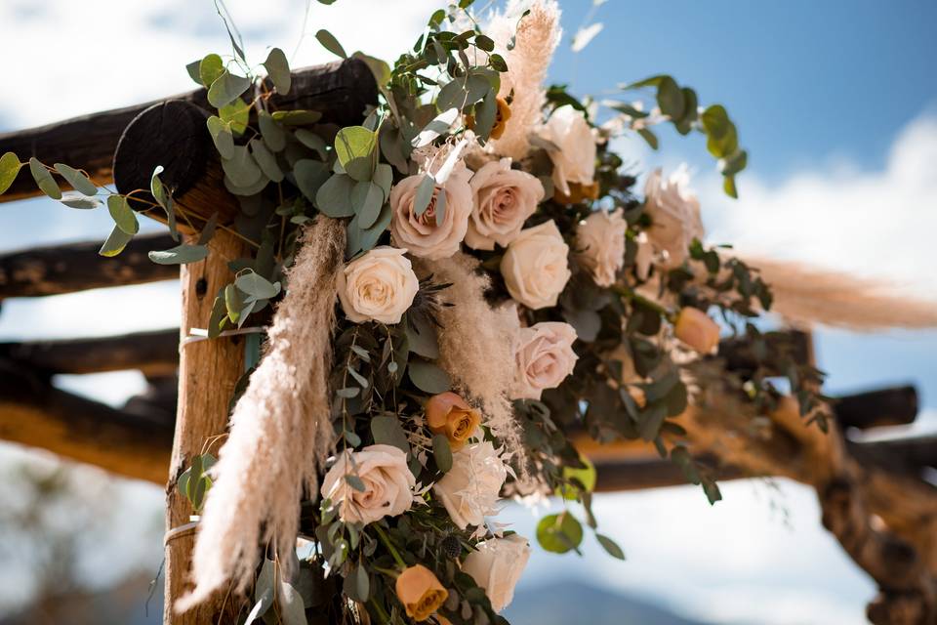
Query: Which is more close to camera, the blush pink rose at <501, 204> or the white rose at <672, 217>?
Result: The blush pink rose is the nearer one.
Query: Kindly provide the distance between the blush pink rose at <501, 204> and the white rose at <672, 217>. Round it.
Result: About 29 cm, straight-line.
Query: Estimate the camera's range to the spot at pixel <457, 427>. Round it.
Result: Roughly 109 cm.
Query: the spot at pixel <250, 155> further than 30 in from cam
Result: Yes
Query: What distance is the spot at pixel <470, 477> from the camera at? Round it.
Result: 110 cm or so.
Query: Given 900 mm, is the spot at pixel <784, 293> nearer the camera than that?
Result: No
